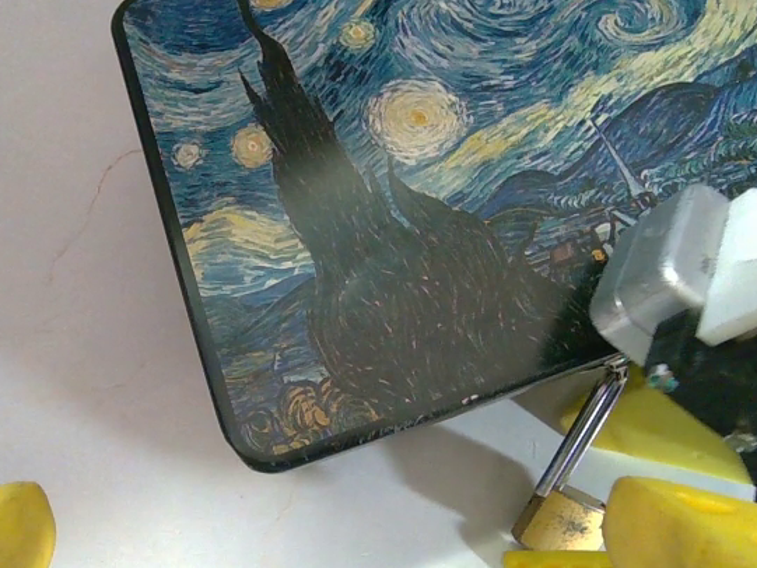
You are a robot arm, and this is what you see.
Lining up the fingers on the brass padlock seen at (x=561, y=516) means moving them 3.4 inches to the right and 3.3 inches down.
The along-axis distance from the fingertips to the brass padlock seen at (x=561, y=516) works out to 3.1 inches.
